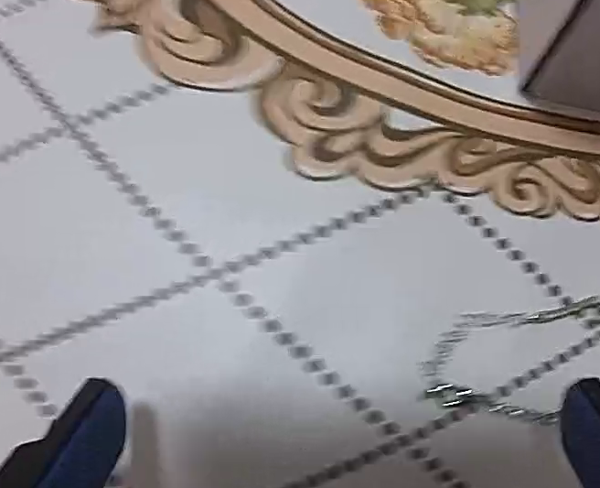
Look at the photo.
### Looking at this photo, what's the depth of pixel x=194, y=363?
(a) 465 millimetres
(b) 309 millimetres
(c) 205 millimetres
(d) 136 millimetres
(d) 136 millimetres

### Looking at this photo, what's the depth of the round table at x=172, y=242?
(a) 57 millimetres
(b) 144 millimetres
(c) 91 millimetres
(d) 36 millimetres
(b) 144 millimetres

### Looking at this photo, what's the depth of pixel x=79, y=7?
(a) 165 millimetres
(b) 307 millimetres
(a) 165 millimetres

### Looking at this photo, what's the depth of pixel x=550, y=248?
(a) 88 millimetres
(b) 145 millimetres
(b) 145 millimetres

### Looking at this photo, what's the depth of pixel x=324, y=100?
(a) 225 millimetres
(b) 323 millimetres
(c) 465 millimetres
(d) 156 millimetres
(d) 156 millimetres

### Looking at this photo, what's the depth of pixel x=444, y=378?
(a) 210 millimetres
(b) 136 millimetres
(b) 136 millimetres

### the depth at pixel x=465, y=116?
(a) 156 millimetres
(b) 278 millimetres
(a) 156 millimetres

